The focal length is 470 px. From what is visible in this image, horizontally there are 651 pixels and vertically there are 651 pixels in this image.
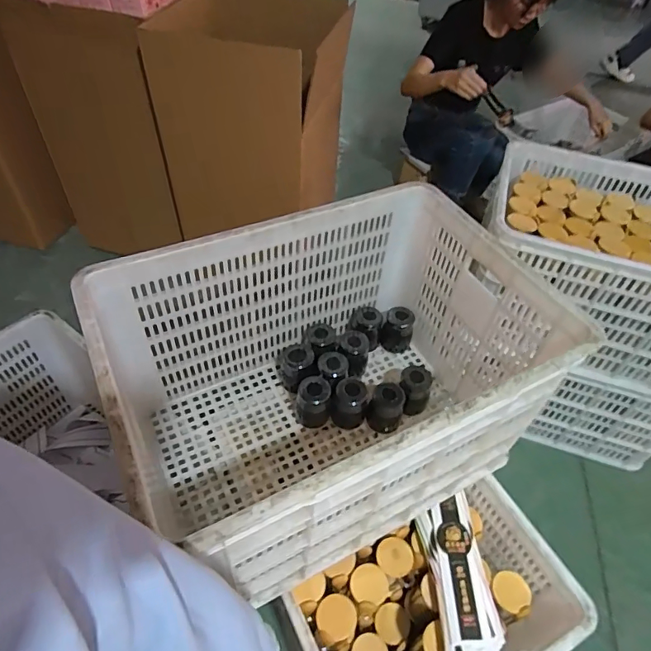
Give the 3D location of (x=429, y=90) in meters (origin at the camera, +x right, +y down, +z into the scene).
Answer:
(0.314, -0.713, 1.418)

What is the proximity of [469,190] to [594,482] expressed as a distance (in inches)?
42.05

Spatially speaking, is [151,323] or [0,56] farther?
[0,56]

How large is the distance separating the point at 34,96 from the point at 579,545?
1.864 meters

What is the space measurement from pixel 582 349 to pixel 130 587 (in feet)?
1.863

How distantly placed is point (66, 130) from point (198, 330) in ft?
3.395

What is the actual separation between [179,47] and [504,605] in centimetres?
134.3

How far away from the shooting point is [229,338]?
87.8cm

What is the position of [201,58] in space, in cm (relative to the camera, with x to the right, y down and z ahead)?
(-29.9, -64.3, 112.6)

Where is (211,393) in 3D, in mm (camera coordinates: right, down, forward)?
(-225, 135, 928)

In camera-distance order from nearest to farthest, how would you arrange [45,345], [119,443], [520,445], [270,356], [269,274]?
1. [119,443]
2. [269,274]
3. [270,356]
4. [45,345]
5. [520,445]

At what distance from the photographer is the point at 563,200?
109.2cm

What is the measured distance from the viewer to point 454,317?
0.887 m

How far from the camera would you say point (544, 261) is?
916mm

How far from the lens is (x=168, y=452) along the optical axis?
32.96 inches

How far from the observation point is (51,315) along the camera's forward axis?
1046 millimetres

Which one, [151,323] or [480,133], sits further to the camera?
[480,133]

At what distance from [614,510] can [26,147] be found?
199.9 cm

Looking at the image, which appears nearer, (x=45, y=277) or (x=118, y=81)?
(x=118, y=81)

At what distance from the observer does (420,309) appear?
97.7cm

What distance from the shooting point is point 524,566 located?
2.712 feet

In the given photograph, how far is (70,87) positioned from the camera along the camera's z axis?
4.333 ft

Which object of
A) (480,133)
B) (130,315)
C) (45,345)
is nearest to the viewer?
(130,315)
